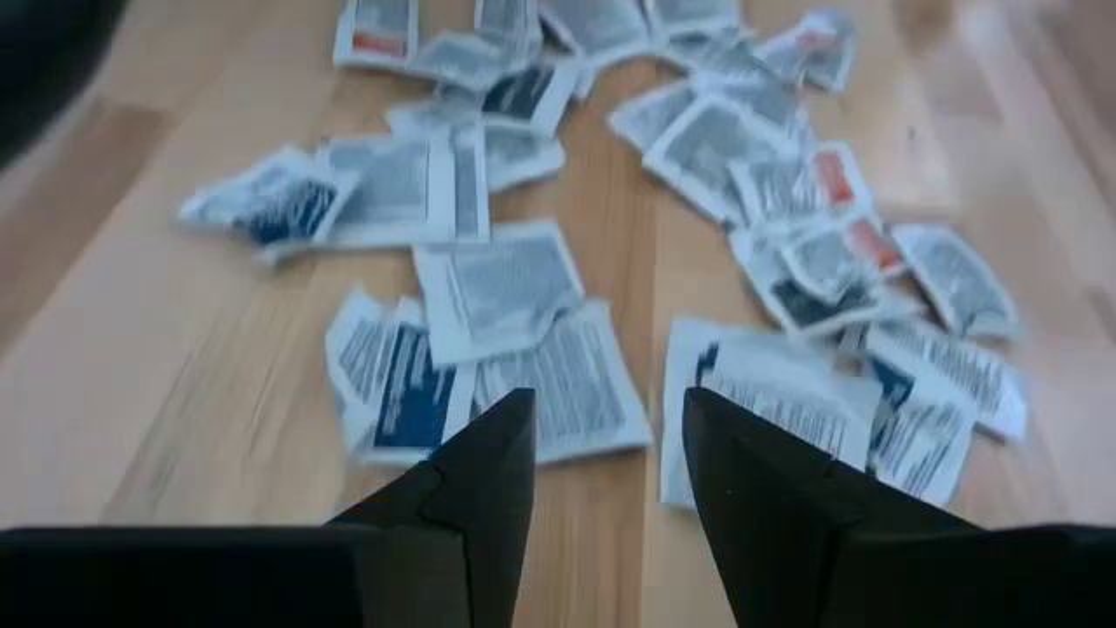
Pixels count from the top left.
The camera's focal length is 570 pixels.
how wide is the white packet at x=501, y=285, more than 10 cm?
A. Yes B. No
Answer: B.
In this picture, how far from the camera is the white packet at x=501, y=285?
A. 12 cm B. 18 cm
Answer: B.
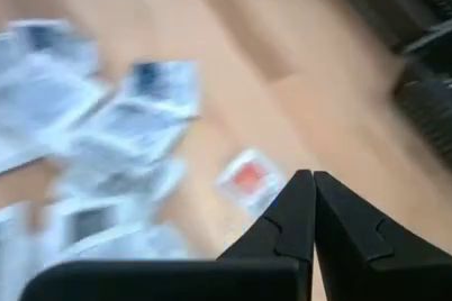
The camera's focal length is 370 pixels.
In this picture, how far from the camera is the white packet at x=48, y=37?
A. 24 cm B. 39 cm
Answer: A.
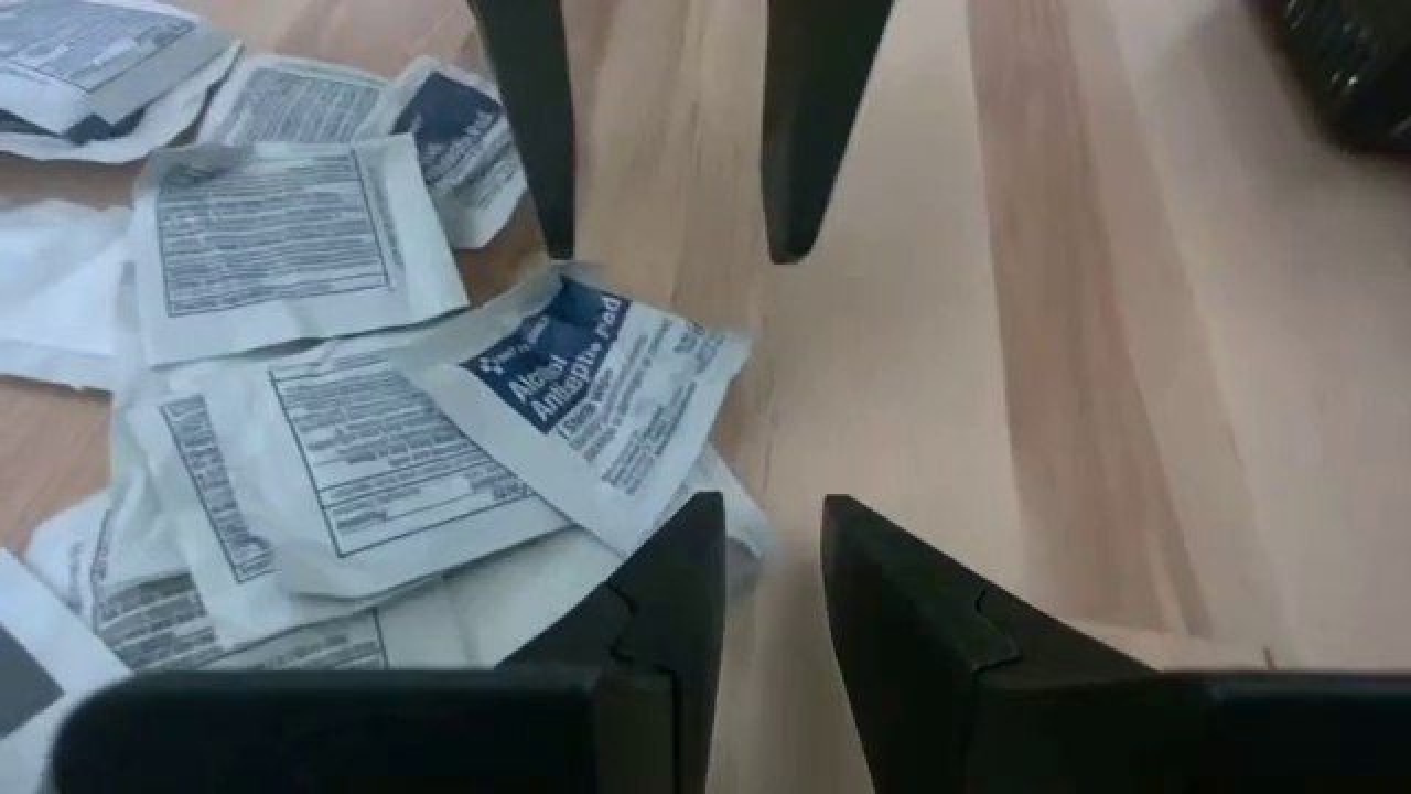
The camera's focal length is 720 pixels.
In this picture, how far from the camera is the blue-printed packet at x=569, y=373?
A. 12 cm B. 7 cm
Answer: A.
